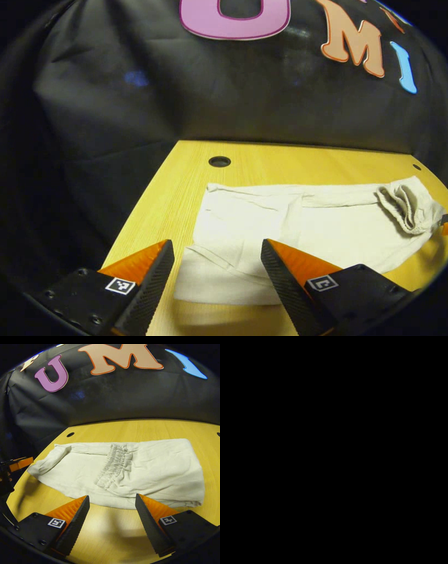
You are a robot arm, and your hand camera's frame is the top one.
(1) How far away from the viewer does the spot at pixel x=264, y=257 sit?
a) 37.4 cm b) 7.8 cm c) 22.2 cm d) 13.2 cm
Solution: d) 13.2 cm
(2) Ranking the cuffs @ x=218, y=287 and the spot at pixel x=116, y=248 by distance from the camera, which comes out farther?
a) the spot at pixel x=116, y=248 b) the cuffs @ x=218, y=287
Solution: a) the spot at pixel x=116, y=248
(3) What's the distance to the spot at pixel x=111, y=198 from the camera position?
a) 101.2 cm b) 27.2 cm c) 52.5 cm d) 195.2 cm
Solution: c) 52.5 cm
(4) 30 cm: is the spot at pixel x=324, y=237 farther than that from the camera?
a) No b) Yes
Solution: a) No
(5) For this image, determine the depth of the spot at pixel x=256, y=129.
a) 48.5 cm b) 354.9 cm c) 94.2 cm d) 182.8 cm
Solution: a) 48.5 cm
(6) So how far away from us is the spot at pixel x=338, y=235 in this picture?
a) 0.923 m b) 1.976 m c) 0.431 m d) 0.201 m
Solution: d) 0.201 m
